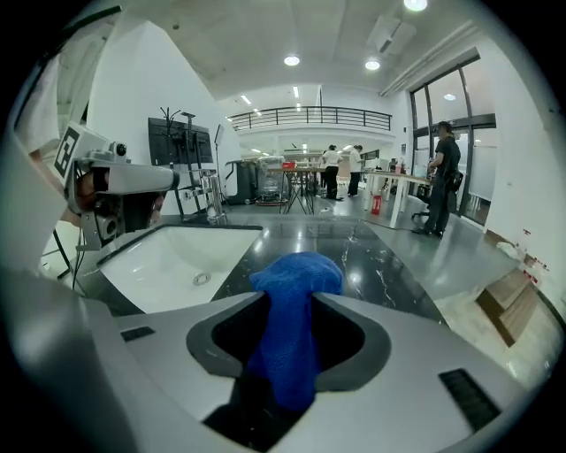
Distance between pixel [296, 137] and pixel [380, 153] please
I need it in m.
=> 4.249
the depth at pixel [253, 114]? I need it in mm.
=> 4833
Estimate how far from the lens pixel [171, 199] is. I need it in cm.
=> 170.5
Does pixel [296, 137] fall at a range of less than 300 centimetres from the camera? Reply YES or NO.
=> NO
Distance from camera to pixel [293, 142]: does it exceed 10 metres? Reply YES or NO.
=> NO
